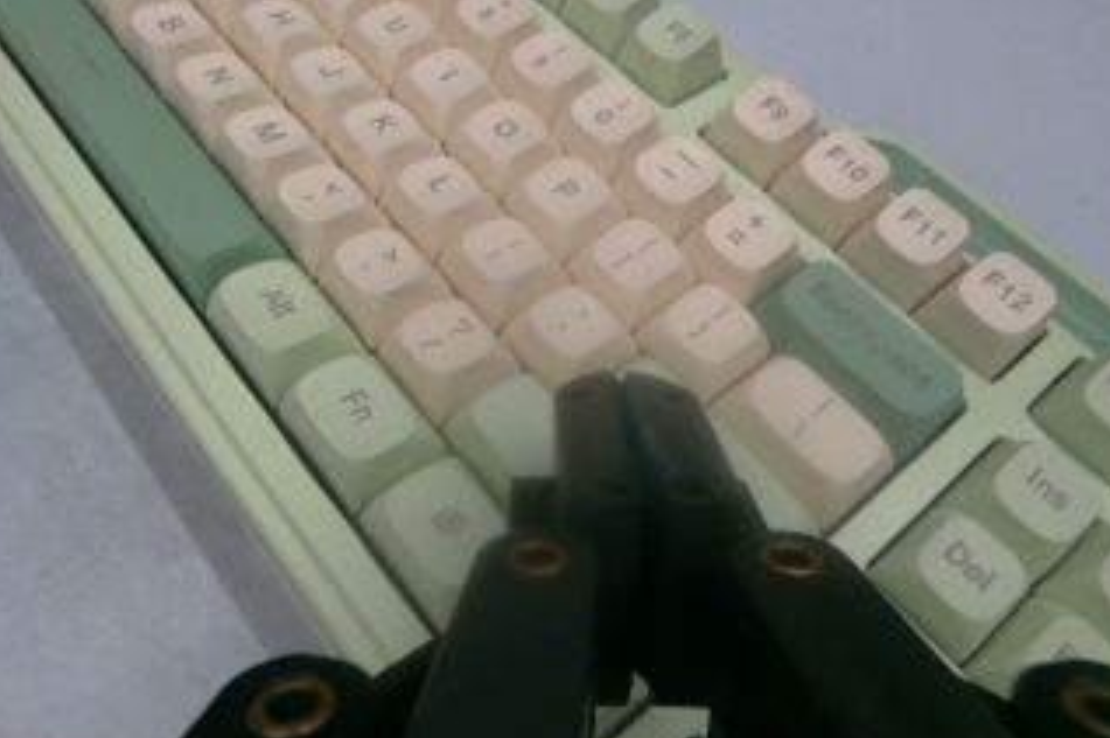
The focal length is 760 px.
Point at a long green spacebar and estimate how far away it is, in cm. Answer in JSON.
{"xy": [204, 232], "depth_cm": 12.9}
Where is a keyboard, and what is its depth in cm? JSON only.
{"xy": [418, 204], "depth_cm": 13.7}
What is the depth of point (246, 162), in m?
0.14
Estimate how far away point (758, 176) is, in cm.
15.2
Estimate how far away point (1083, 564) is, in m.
0.12
